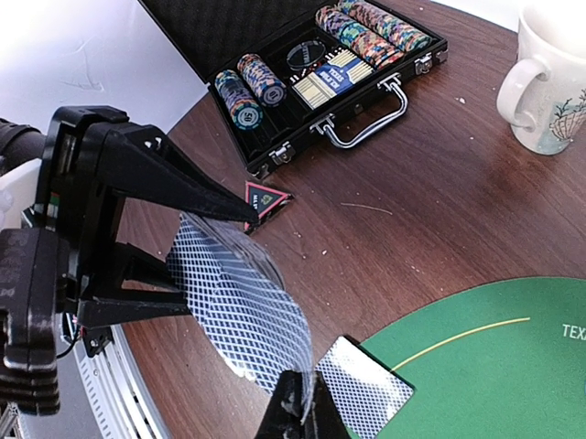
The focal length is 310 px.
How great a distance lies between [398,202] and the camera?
0.978ft

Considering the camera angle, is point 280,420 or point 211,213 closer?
point 280,420

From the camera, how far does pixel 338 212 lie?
32.0cm

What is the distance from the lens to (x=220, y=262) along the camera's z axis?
13.1 cm

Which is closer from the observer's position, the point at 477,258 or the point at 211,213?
the point at 211,213

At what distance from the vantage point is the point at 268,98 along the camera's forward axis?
39.0 centimetres

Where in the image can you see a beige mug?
[558, 87]

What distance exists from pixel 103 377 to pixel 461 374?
46.5 cm

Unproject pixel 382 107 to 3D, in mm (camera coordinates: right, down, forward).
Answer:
(102, -131, 348)

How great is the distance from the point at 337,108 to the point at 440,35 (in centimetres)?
21.1

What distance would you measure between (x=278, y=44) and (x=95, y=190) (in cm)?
41.5

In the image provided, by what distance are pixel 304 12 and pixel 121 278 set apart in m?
0.47

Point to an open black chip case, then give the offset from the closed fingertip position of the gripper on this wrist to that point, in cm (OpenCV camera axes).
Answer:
(311, 82), offset (1.7, -22.5, 27.9)

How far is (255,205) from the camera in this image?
1.156 feet

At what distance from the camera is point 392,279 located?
0.894 ft

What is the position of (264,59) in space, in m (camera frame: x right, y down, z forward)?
(-0.051, -0.242, 0.437)

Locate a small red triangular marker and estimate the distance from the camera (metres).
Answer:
(266,196), 0.350 metres

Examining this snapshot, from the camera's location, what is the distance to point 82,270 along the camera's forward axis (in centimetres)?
12.2

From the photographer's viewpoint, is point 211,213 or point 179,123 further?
point 179,123

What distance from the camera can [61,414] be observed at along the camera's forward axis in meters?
0.37
